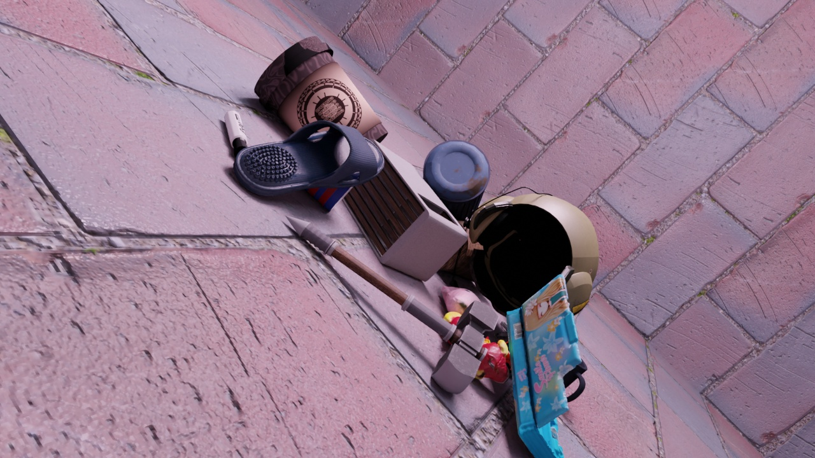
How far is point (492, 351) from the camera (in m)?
0.838
